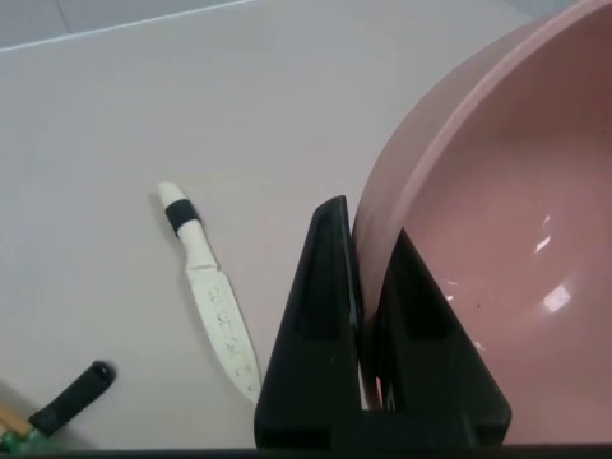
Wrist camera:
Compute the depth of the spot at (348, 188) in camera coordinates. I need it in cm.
About 39.0 centimetres
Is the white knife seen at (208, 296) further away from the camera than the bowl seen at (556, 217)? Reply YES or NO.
YES
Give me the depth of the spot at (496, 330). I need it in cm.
About 14.7 centimetres
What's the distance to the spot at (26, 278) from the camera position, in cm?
About 30.8 centimetres
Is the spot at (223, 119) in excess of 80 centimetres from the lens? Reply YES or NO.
NO
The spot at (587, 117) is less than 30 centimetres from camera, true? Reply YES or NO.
YES
